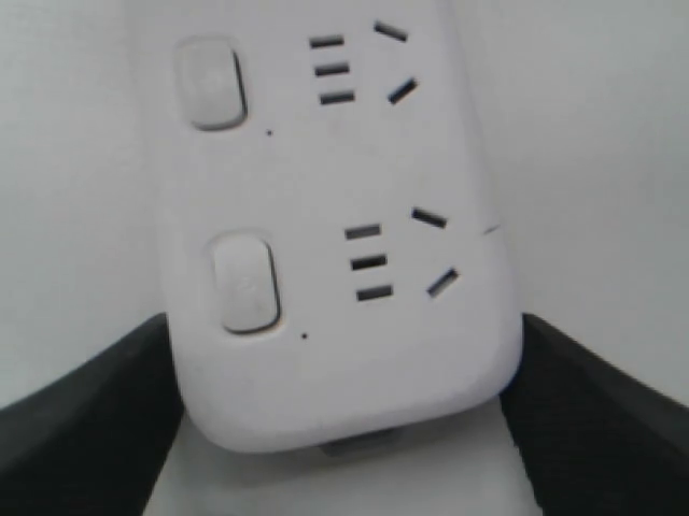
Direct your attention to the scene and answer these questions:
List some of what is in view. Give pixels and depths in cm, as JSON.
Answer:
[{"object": "power strip", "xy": [345, 215], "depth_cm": 10.7}, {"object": "end switch", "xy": [247, 283], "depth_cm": 10.2}]

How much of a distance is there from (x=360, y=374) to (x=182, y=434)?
5.2 cm

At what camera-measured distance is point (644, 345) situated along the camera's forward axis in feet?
0.464

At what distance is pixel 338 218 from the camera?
0.349ft

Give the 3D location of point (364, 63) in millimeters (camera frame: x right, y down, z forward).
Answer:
(5, -36, 113)

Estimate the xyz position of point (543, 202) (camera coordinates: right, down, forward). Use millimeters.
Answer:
(55, -9, 146)

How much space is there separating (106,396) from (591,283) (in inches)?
4.73

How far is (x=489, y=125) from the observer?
0.149 m

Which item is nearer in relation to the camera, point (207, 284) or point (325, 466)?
point (207, 284)

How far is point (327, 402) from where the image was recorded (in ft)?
0.323

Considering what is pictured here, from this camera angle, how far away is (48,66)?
0.141 metres

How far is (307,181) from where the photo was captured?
0.107 m

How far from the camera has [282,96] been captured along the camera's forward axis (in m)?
0.110

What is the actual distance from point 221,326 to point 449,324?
4.4 cm

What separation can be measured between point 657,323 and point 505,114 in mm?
69

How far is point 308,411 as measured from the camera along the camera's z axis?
0.098 metres

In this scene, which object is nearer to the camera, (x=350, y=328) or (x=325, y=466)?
(x=350, y=328)
